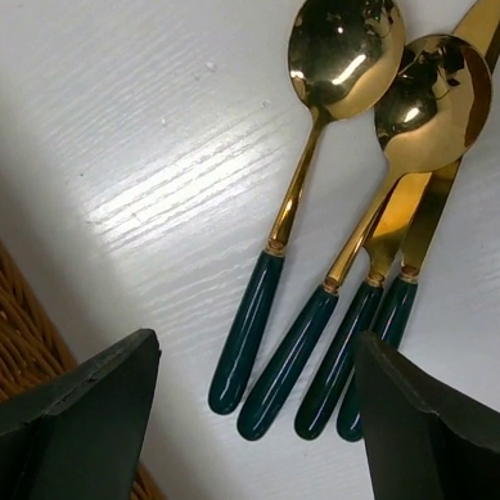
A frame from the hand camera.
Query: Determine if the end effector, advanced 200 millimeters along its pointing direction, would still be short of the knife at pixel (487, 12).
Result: No.
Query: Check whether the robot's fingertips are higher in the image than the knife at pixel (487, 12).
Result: No.
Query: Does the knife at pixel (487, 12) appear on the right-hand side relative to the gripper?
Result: Yes.
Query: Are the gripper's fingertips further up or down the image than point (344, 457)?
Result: Up.
